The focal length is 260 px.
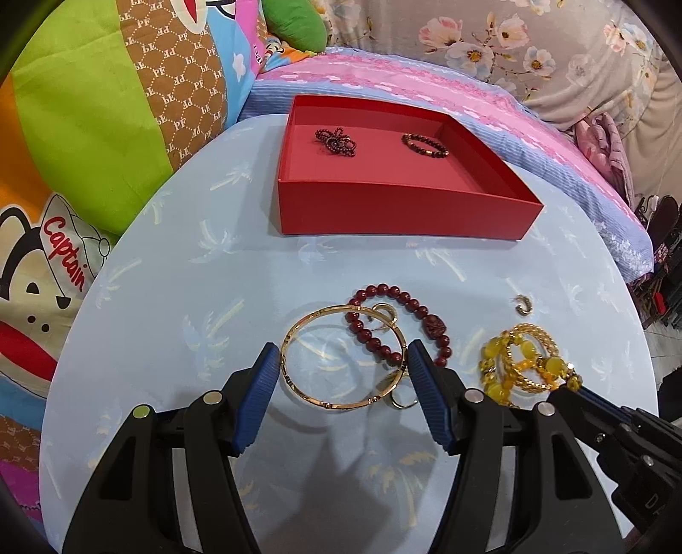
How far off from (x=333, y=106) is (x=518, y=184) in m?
0.262

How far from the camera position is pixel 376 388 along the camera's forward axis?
0.136m

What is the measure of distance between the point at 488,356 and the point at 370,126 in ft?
1.122

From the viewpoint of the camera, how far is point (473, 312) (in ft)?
0.566

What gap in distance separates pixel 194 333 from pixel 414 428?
140 mm

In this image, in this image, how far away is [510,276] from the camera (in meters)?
0.198

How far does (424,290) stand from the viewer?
0.587 ft

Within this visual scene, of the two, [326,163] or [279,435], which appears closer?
[279,435]

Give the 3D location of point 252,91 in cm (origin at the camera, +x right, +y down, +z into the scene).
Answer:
(-16.2, -34.1, 37.6)

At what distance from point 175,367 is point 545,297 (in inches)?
11.65

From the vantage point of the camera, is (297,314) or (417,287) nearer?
(297,314)

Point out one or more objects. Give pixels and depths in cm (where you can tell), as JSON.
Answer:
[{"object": "dark red bead bracelet", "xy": [386, 326]}, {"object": "thin gold bangle", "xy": [318, 362]}, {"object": "red box", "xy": [397, 213], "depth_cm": 18.8}]

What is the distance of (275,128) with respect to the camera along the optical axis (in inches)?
12.66

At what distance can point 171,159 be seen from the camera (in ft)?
0.773

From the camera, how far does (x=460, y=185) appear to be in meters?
0.277

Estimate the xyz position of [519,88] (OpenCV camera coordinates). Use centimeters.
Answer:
(82.8, -87.7, 75.9)

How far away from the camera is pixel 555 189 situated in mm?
354

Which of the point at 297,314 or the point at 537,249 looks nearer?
the point at 297,314
